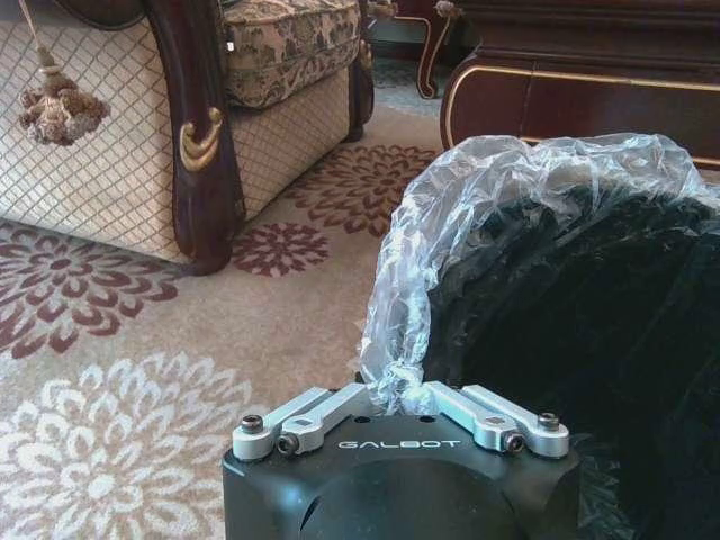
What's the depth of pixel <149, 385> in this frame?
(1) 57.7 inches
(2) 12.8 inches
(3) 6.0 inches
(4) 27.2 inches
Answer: 4
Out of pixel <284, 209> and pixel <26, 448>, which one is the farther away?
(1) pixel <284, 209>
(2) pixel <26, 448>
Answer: 1
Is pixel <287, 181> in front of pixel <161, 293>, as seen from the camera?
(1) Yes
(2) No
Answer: 2
